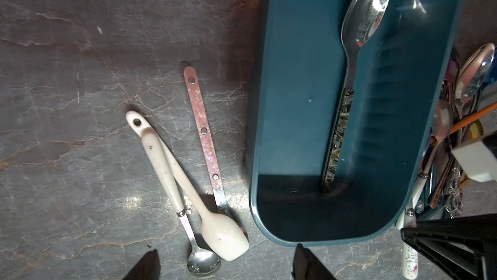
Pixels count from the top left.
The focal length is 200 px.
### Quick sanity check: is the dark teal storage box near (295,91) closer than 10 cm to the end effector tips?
no

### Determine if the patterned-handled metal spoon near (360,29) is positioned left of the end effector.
no

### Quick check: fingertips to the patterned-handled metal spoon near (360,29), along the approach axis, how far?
The patterned-handled metal spoon near (360,29): 6.7 in.

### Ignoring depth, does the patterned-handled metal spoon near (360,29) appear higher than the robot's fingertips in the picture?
Yes.

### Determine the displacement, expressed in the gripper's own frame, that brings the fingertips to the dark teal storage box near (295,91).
The fingertips will meet the dark teal storage box near (295,91) after a gripper-frame move of 2.8 in right, 1.5 in up and 6.1 in forward.

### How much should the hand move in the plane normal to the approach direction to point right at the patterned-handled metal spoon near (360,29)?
Move the gripper 5.3 in right and 3.7 in up.

